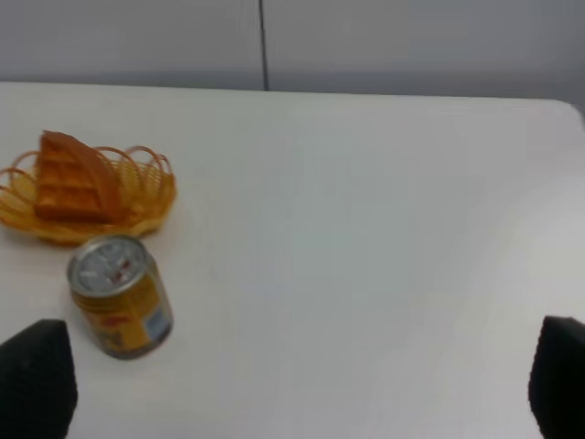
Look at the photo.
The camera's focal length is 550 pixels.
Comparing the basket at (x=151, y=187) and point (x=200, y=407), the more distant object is the basket at (x=151, y=187).
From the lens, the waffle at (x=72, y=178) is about 20.1 inches away.
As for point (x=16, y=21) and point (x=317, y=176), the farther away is point (x=16, y=21).
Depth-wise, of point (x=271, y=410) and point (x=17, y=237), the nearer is point (x=271, y=410).
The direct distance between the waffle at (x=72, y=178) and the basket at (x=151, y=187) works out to 2.9 inches.
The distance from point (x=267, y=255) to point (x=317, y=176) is 4.7 inches.
